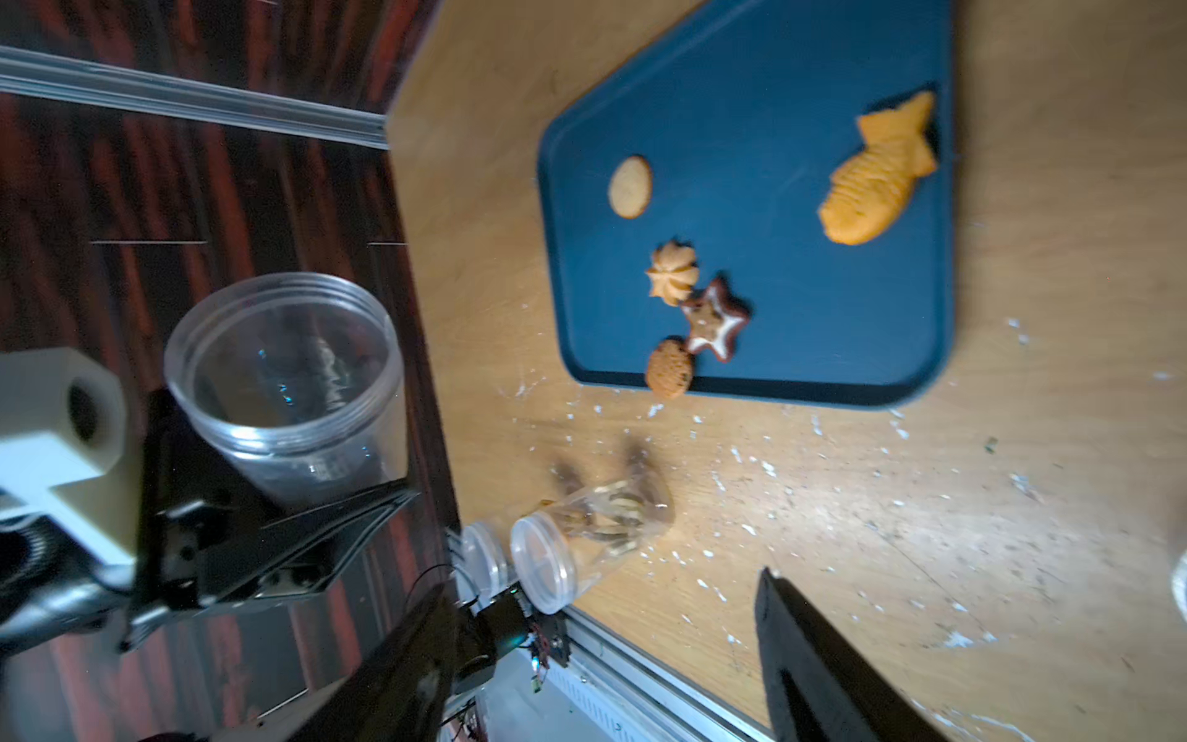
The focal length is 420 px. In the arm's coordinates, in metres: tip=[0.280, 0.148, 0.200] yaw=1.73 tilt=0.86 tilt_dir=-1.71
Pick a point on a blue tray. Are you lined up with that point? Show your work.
Blue tray: at (739, 99)
Going straight down, the gripper lands at: (872, 413)
Error right in the picture: about -0.092 m
Error up in the picture: about 0.159 m
Picture right, in the arm's axes = (cos(yaw), sin(yaw)) = (cos(1.73), sin(1.73)) = (-0.159, 0.987)
Picture up, in the arm's axes = (-sin(yaw), cos(yaw)) = (-0.987, -0.159)
Move = error right * picture right + error up * picture up = -0.092 * (-0.159, 0.987) + 0.159 * (-0.987, -0.159) = (-0.142, -0.116) m
Target = tip + move = (0.280, 0.148) + (-0.142, -0.116) = (0.138, 0.032) m
Distance to move = sqrt((-0.142)^2 + (-0.116)^2) = 0.183 m
Lined up (within 0.02 m)? 0.183 >= 0.02, so no
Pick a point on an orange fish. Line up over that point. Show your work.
Orange fish: at (872, 191)
Going straight down, the gripper lands at: (872, 413)
Error right in the picture: about -0.011 m
Error up in the picture: about 0.101 m
Picture right, in the arm's axes = (cos(yaw), sin(yaw)) = (cos(1.73), sin(1.73)) = (-0.159, 0.987)
Picture up, in the arm's axes = (-sin(yaw), cos(yaw)) = (-0.987, -0.159)
Move = error right * picture right + error up * picture up = -0.011 * (-0.159, 0.987) + 0.101 * (-0.987, -0.159) = (-0.098, -0.027) m
Target = tip + move = (0.280, 0.148) + (-0.098, -0.027) = (0.182, 0.121) m
Distance to move = sqrt((-0.098)^2 + (-0.027)^2) = 0.102 m
Lined up before the move (within 0.02 m)? 0.102 >= 0.02, so no
